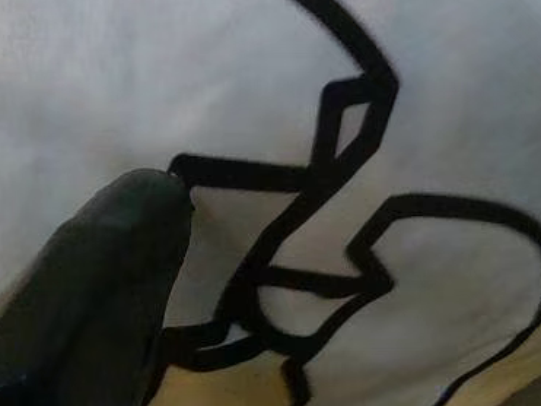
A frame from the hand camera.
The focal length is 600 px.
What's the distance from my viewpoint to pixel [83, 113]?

11.4 centimetres

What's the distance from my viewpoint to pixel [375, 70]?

11.9 centimetres

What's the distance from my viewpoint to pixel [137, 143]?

11.6 centimetres

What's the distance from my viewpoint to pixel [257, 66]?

11.6 centimetres

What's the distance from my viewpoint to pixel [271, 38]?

11.5 centimetres

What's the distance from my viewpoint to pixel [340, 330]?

15.5 centimetres

